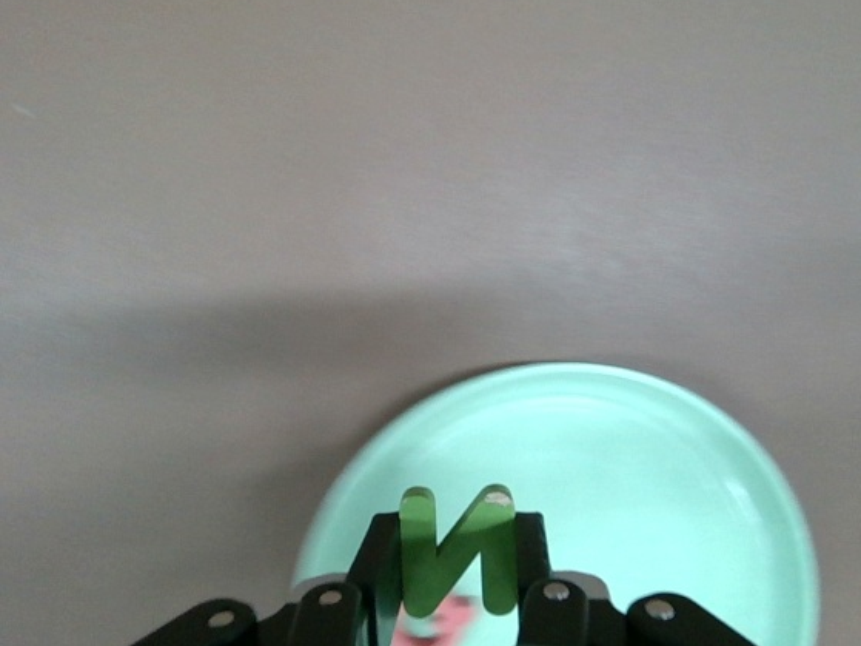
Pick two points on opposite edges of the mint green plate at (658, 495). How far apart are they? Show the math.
Real size ≈ 17.6 cm
Opposite edges: (358, 455), (809, 539)
Size in the image = √((809 - 358)² + (539 - 455)²) = 459 px
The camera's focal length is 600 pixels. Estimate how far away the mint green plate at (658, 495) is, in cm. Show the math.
Depth = focal length · real size / size in the image = 600 · 17.6 / 459 = 23.0 cm
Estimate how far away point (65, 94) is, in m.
0.223
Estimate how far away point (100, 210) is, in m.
0.227
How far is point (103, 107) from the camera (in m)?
0.225
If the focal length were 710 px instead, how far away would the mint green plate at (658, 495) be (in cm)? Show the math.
Depth = focal length · real size / size in the image = 710 · 17.6 / 459 = 27.2 cm
